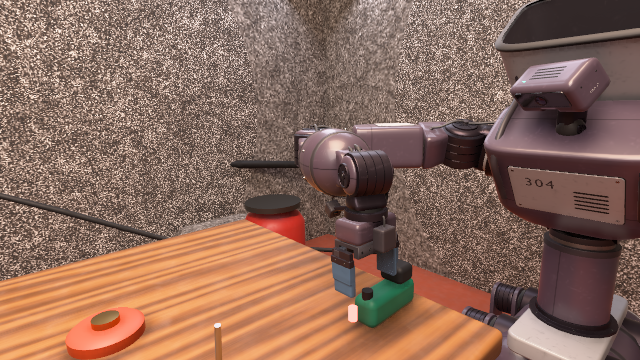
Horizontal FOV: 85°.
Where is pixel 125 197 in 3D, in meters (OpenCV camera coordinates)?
(-1.160, 0.104, 2.104)

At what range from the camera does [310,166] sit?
623 millimetres

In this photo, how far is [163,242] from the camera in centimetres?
106.1

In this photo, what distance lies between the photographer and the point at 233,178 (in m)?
2.562

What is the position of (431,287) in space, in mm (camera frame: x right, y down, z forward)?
(722, 697, 2287)

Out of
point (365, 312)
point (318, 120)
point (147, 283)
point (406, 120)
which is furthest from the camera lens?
point (318, 120)

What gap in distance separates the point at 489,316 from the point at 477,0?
174.3 cm

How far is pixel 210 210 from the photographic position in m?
2.477

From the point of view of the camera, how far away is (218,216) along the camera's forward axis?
8.282 feet

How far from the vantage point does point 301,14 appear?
108.50 inches

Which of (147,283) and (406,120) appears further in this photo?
(406,120)

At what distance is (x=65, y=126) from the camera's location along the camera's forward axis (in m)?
1.865

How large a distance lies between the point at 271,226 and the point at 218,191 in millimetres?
692

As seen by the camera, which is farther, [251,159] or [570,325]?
[251,159]

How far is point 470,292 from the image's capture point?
2.215 m

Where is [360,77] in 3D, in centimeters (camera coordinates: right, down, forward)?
(31.1, -78.6, 270.6)

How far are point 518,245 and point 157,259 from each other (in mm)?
1916

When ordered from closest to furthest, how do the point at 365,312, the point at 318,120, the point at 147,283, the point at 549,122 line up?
1. the point at 365,312
2. the point at 549,122
3. the point at 147,283
4. the point at 318,120

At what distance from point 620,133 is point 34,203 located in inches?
60.72

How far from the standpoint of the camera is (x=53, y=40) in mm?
1783

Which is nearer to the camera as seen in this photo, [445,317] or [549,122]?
[445,317]

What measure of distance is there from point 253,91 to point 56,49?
3.791 feet

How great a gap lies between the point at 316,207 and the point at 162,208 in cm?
132.3
